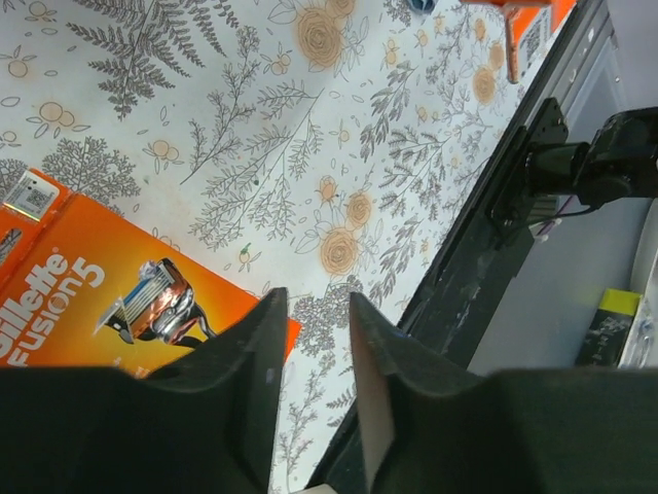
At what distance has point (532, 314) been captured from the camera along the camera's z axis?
0.568 meters

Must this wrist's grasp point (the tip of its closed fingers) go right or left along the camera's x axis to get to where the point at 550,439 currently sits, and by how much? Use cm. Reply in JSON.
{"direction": "right", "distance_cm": 1.9}

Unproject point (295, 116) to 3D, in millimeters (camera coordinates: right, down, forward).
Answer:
(-19, -103, 309)

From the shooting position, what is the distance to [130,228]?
0.230 meters

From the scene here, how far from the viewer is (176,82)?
256 mm

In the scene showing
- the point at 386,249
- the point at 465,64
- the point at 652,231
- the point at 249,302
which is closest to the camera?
the point at 249,302

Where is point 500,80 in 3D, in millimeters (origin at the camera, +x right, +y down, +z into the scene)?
(204, -193, 455)

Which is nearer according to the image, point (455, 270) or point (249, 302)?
point (249, 302)

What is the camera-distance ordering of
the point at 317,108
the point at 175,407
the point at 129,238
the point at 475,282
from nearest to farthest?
the point at 175,407 < the point at 129,238 < the point at 317,108 < the point at 475,282

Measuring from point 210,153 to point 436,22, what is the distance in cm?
26.6

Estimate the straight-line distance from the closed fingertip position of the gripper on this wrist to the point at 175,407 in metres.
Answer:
0.107

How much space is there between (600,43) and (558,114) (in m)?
0.168

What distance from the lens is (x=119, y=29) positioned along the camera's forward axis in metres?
0.234

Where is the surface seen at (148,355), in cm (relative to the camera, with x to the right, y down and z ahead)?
(-10.4, 6.3, 24.3)

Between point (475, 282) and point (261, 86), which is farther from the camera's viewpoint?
point (475, 282)

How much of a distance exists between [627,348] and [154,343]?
0.733 meters

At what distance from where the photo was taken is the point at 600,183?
40.8cm

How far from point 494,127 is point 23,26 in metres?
0.435

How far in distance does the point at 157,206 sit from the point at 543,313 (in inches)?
21.94

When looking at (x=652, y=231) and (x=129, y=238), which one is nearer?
(x=129, y=238)

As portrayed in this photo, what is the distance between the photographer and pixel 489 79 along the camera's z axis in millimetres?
443

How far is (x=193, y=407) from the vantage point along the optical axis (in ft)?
0.144

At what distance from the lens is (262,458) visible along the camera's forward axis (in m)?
0.087

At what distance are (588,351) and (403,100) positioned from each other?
577mm

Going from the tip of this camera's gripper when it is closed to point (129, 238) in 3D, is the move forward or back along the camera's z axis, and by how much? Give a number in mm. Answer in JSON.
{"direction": "forward", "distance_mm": 81}

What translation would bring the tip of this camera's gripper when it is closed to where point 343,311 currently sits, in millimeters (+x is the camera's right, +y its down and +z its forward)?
(22, 36, 212)

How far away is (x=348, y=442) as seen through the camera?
385 millimetres
